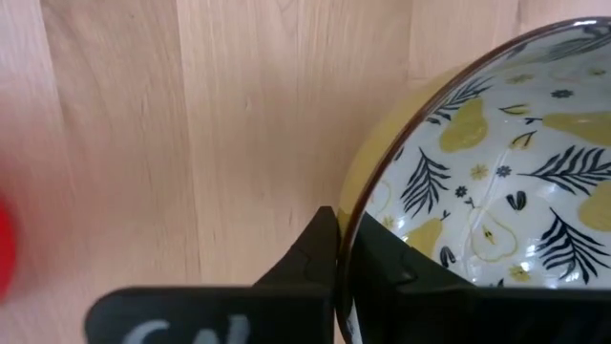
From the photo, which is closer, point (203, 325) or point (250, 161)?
point (203, 325)

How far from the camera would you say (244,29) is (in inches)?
4.31

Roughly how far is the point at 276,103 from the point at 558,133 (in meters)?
0.111

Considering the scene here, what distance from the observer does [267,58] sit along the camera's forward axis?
11.3cm

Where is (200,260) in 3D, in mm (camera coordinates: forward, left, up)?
(130, 44, -37)

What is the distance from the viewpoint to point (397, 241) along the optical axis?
0.075 m

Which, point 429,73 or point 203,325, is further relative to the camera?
point 429,73

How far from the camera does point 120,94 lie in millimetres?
110

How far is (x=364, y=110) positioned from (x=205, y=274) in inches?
3.76

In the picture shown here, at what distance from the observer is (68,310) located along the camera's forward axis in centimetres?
12.9

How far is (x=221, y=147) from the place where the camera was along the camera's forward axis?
0.390 ft

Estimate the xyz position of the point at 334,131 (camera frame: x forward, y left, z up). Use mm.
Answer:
(122, -12, 16)

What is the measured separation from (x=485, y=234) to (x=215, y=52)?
134mm

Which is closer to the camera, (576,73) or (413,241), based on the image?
(576,73)

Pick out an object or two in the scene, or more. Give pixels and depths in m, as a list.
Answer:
- mini bowl [496,182]: 0.130 m

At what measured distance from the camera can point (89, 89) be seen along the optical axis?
0.109m

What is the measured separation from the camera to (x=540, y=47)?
0.085 meters

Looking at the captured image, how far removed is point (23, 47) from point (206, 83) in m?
0.061
